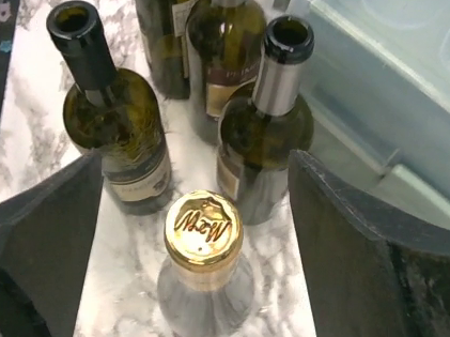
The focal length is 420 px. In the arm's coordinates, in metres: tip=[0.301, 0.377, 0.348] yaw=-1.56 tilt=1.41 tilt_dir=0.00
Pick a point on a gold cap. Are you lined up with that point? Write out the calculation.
Gold cap: pixel (204, 232)
Where the gripper would land if lowered straight down: (196, 243)
Gap right in the image ~ 0.004 m
Gap up in the image ~ -0.021 m (as if seen from straight overhead; perspective puts the point's pixel above the landing spot)
Image right, in the arm's axes = (cos(yaw), sin(yaw)) = (cos(-1.56), sin(-1.56)) = (0.011, -1.000)
Image up, in the arm's axes = (-sin(yaw), cos(yaw)) = (1.000, 0.011)
Move = gap right * image right + gap up * image up = 0.004 * (0.011, -1.000) + (-0.021) * (1.000, 0.011) = (-0.021, -0.004) m
Target = tip + move = (0.301, 0.377) + (-0.021, -0.004) = (0.280, 0.373) m
Distance to move = sqrt((-0.021)**2 + (-0.004)**2) = 0.021 m
Lined up (within 0.02 m)? 0.021 >= 0.02, so no
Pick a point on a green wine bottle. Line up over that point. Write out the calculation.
Green wine bottle: pixel (266, 120)
Where the gripper would land if lowered straight down: (196, 243)
Gap right in the image ~ 0.047 m
Gap up in the image ~ 0.079 m
Image right, in the arm's axes = (cos(yaw), sin(yaw)) = (cos(-1.56), sin(-1.56)) = (0.011, -1.000)
Image up, in the arm's axes = (-sin(yaw), cos(yaw)) = (1.000, 0.011)
Move = gap right * image right + gap up * image up = 0.047 * (0.011, -1.000) + 0.079 * (1.000, 0.011) = (0.080, -0.046) m
Target = tip + move = (0.301, 0.377) + (0.080, -0.046) = (0.381, 0.331) m
Distance to move = sqrt(0.080**2 + (-0.046)**2) = 0.092 m
Lined up already (within 0.02 m)? 0.092 >= 0.02, so no
